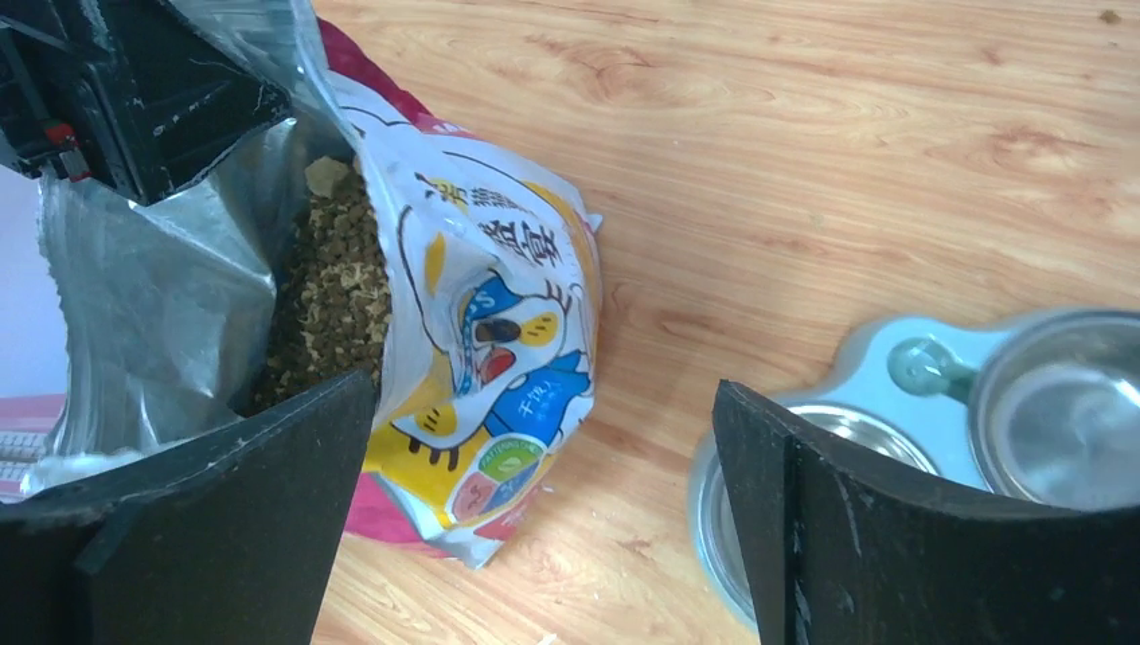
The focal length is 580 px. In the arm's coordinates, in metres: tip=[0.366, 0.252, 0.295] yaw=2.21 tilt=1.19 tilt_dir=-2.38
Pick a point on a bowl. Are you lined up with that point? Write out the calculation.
Bowl: at (1061, 403)
Where the gripper would land, going straight down: (678, 455)
Gap right in the picture ≈ 0.225 m
Gap up in the picture ≈ 0.022 m
Picture right, in the arm's axes = (cos(yaw), sin(yaw)) = (cos(2.21), sin(2.21)) = (-0.597, 0.803)
Picture up, in the arm's axes = (-sin(yaw), cos(yaw)) = (-0.803, -0.597)
Move = gap right * picture right + gap up * picture up = 0.225 * (-0.597, 0.803) + 0.022 * (-0.803, -0.597) = (-0.152, 0.168) m
Target = tip + move = (0.366, 0.252) + (-0.152, 0.168) = (0.214, 0.420) m
Distance to move = sqrt((-0.152)^2 + 0.168^2) = 0.227 m
Lined up (within 0.02 m)? 0.227 >= 0.02, so no
